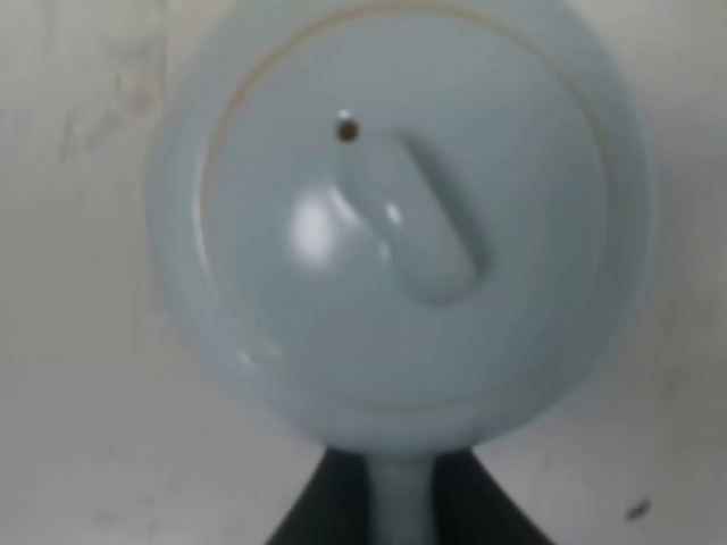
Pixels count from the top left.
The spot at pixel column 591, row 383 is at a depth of twenty-five centimetres.
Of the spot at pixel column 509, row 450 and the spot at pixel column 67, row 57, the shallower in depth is the spot at pixel column 67, row 57.
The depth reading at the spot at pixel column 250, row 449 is twenty-four centimetres.
